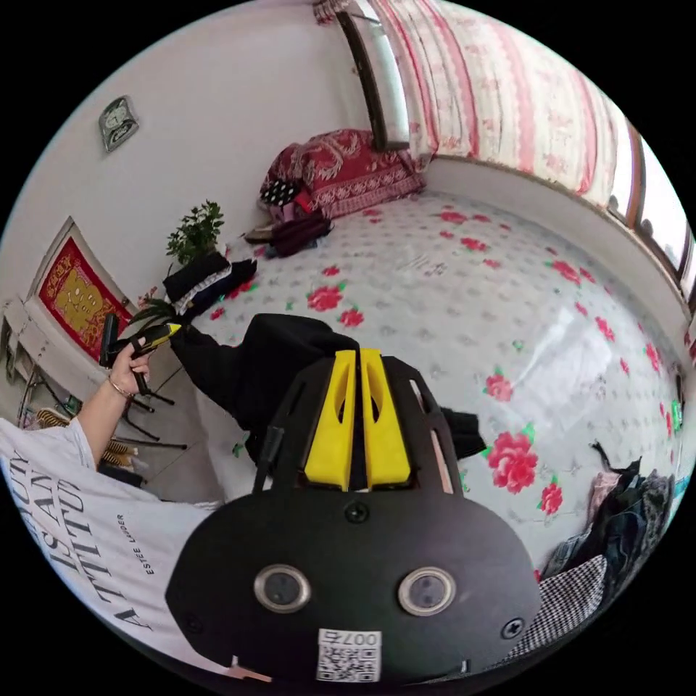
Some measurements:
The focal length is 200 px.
### In the actual world, pixel (339, 324) is how far from pixel (431, 305)?
33.2cm

### In the actual world, pixel (222, 191) is how far from pixel (433, 317)?
188.1cm

### In the actual world, pixel (250, 483) is how far from pixel (451, 238)?
136.3cm

### For this image, is the camera closer to pixel (523, 408) or not, when compared with pixel (431, 305)?
Yes

### From the camera's point of view, which is nearer: pixel (250, 483) or pixel (222, 191)?
Pixel (250, 483)

### What depth does the camera see pixel (433, 317) at?
64.1cm

